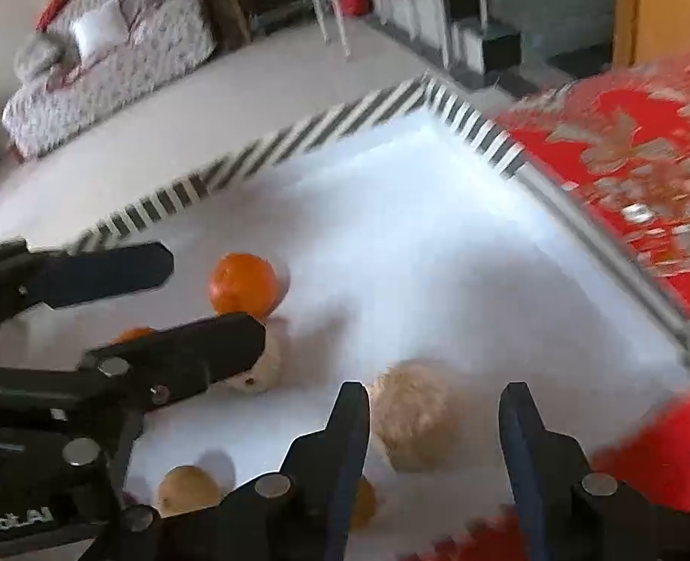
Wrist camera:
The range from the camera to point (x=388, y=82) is 195 cm.
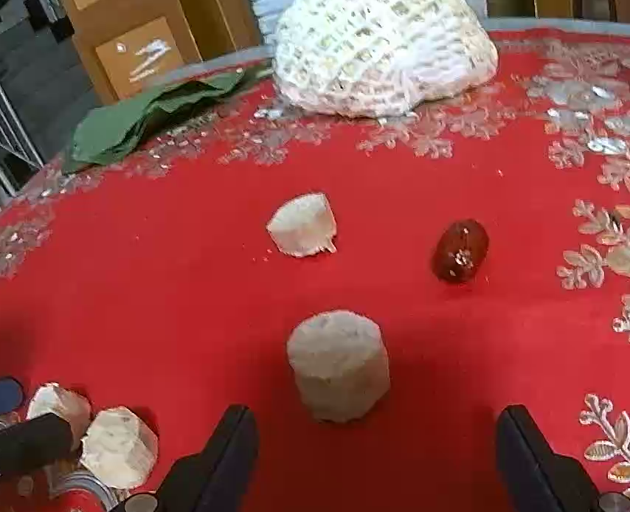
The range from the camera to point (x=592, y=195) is 18 cm.
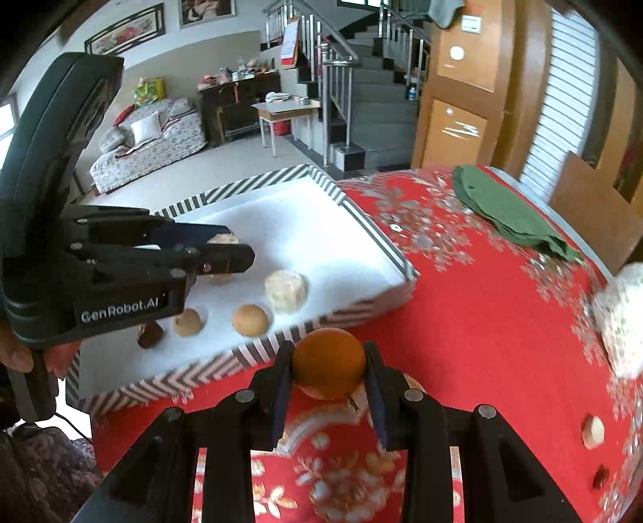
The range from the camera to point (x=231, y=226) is 28 cm.
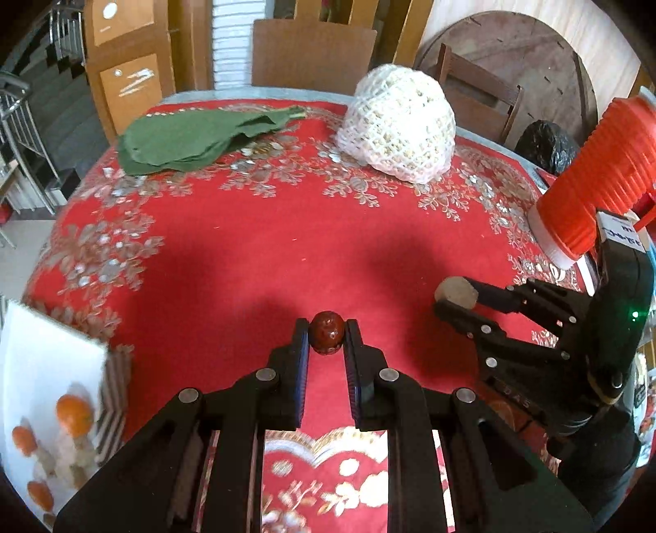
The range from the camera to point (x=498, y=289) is 17 cm.
